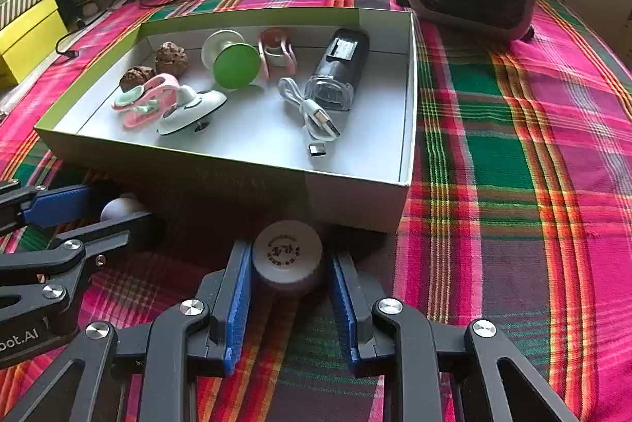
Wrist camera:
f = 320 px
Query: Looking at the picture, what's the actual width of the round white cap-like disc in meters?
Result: 0.026 metres
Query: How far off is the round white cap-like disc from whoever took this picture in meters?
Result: 0.111 metres
